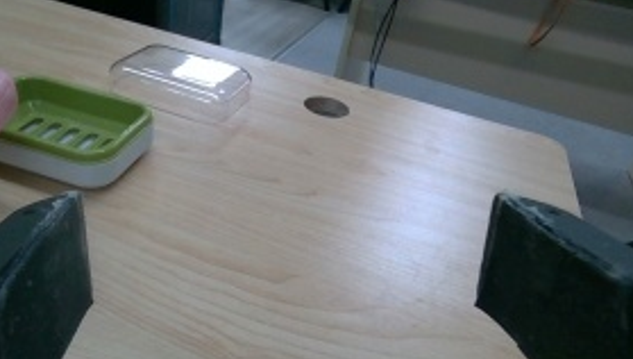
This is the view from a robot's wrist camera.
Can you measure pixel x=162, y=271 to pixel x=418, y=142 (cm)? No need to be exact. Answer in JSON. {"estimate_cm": 30}
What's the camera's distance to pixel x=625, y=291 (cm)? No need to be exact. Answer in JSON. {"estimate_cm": 7}
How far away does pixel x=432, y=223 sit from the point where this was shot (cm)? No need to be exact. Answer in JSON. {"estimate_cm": 39}
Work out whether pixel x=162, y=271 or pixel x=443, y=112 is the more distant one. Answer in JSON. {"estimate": "pixel x=443, y=112"}
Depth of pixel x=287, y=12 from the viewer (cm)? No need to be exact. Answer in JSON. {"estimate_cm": 341}
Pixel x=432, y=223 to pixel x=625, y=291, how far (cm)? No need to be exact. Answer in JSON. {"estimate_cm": 32}
